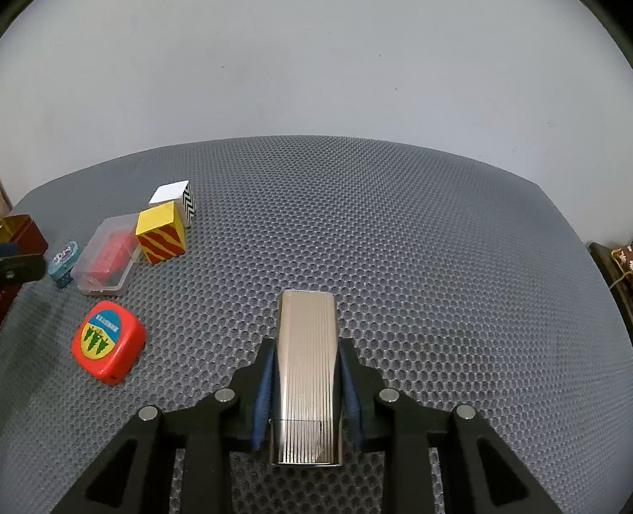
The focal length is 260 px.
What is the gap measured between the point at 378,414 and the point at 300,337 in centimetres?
5.0

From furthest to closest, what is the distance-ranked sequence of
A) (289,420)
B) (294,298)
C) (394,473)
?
(294,298) → (289,420) → (394,473)

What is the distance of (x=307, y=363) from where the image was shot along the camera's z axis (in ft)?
0.328

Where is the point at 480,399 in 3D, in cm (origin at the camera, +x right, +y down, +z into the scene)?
(11.0, 9.2, 12.7)

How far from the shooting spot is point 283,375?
0.315 ft

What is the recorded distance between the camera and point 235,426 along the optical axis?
61mm

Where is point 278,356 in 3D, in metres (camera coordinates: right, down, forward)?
(-0.016, 0.042, 0.103)

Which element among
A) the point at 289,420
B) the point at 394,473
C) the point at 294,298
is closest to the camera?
the point at 394,473

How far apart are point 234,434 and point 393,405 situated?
48 mm

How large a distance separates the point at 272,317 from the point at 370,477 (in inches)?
4.77

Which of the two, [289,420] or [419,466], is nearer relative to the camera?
[419,466]

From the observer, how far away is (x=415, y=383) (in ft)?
0.453

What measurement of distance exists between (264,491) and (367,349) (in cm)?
10.9

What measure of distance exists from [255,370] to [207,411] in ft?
0.094

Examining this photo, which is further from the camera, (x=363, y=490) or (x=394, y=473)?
(x=363, y=490)

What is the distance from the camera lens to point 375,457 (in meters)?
0.109

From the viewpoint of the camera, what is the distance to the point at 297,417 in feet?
0.277

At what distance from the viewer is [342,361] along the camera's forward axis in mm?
103

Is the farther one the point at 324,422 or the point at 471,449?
the point at 324,422

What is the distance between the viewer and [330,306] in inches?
4.82

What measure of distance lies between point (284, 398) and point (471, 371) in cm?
13.1

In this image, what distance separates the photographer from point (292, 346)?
0.105m

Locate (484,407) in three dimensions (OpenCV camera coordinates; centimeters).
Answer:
(11.2, 9.7, 12.2)
